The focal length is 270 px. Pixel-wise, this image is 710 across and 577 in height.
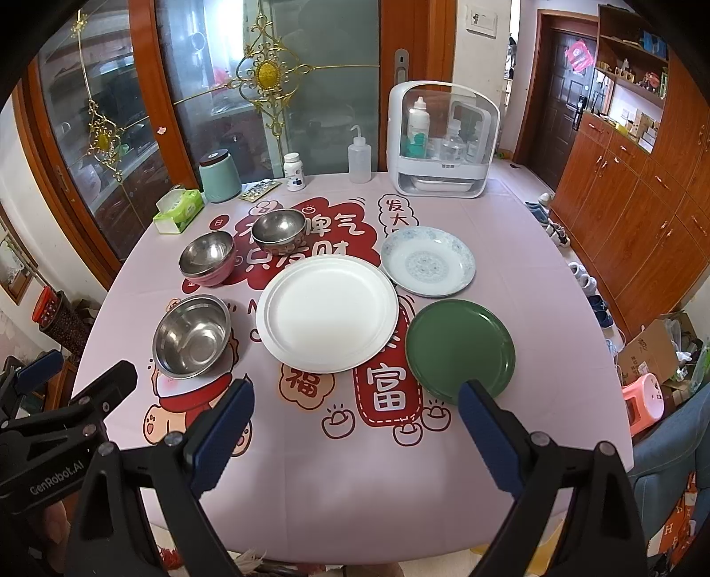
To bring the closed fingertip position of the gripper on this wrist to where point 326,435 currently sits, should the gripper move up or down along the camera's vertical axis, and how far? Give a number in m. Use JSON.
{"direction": "down", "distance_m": 0.134}

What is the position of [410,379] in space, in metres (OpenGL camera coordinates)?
(0.078, -0.105, -0.373)

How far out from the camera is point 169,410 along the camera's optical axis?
33.6 centimetres

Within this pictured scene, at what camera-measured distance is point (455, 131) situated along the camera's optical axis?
20.68 inches

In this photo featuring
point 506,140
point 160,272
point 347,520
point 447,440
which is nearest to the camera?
point 347,520

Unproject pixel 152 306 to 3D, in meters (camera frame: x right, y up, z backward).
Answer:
(-0.434, -0.003, -0.459)

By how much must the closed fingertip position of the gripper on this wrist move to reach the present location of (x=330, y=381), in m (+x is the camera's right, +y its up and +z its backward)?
(-0.037, -0.071, -0.245)

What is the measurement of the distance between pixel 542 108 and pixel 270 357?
350.2cm

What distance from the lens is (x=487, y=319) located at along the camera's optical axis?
1.335 ft

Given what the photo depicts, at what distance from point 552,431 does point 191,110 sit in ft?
3.689

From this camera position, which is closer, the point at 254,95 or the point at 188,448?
the point at 188,448

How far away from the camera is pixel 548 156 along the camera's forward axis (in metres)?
2.075

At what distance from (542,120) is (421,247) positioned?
3111 mm

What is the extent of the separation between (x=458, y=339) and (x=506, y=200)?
525mm

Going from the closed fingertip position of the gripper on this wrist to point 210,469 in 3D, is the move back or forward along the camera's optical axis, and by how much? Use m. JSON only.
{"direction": "back", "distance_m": 0.060}

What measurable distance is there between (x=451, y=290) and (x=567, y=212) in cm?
205.4

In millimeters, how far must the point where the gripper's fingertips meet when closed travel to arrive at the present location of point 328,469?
245

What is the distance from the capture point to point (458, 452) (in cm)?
30.6

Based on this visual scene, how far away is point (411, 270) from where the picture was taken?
0.487 m

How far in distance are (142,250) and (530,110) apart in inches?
138.27

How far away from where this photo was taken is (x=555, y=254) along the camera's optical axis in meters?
0.526

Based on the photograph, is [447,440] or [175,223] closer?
[447,440]

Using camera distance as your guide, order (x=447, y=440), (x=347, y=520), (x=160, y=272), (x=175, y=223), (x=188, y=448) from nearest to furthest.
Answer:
1. (x=188, y=448)
2. (x=347, y=520)
3. (x=447, y=440)
4. (x=160, y=272)
5. (x=175, y=223)

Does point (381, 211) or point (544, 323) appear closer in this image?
point (544, 323)

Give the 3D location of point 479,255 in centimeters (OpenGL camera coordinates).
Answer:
(25.8, 10.4, -51.9)

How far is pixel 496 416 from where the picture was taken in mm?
83

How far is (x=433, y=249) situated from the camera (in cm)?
51.5
